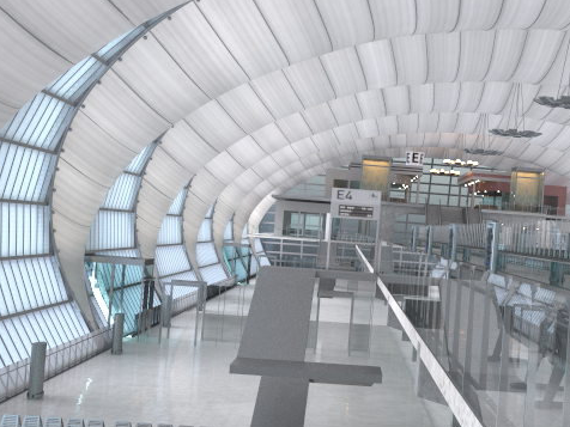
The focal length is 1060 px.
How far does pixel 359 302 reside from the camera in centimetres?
5287

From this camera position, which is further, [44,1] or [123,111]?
[123,111]

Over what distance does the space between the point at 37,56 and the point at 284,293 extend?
9560mm

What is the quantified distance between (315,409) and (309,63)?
3070 cm

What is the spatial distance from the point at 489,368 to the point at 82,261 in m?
44.9

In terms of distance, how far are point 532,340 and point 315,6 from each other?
1613 inches

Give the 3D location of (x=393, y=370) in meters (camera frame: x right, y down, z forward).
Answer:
(4.98, 7.22, 48.59)

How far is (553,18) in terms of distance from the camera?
48.6 m

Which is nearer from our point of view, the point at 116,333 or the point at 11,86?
the point at 11,86

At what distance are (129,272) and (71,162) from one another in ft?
26.9

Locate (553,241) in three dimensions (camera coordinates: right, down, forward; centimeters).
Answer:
(939, 97, 3642)

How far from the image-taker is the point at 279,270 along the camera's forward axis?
1259 inches

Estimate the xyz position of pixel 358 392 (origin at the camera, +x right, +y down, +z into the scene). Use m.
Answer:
(2.86, 6.97, 41.13)

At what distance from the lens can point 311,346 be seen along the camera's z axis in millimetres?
52978

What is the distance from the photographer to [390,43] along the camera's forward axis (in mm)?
62328

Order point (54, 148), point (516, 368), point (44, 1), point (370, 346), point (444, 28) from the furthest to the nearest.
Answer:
point (370, 346) → point (444, 28) → point (54, 148) → point (44, 1) → point (516, 368)

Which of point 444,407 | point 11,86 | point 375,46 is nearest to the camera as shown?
point 11,86

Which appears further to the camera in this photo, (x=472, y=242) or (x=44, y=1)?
(x=472, y=242)

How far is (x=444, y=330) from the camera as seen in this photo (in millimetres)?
10403

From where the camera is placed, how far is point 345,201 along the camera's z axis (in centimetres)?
3347

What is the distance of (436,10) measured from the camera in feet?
155

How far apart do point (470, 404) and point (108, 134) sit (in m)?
41.0

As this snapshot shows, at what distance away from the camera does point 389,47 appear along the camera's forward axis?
206 ft
